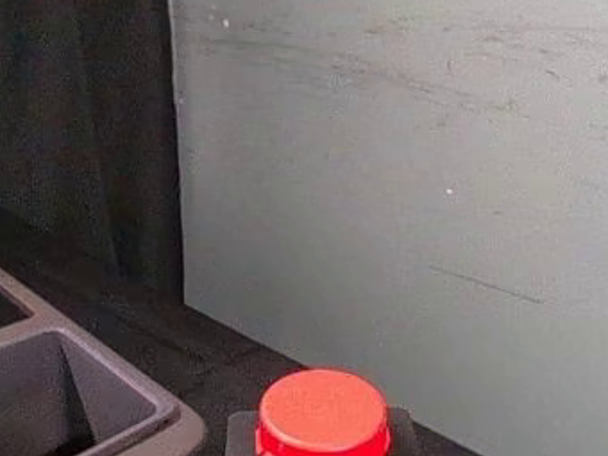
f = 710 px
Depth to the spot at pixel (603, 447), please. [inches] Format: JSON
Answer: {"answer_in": 28.0}
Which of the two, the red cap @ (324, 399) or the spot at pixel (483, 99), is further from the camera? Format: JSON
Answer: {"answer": "spot at pixel (483, 99)"}
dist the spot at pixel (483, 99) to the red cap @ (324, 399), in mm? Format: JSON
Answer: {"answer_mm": 579}
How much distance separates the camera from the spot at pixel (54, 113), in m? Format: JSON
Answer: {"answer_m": 0.894}
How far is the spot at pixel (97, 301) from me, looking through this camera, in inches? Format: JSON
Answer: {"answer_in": 23.8}
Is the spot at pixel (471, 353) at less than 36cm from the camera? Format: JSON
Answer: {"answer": false}
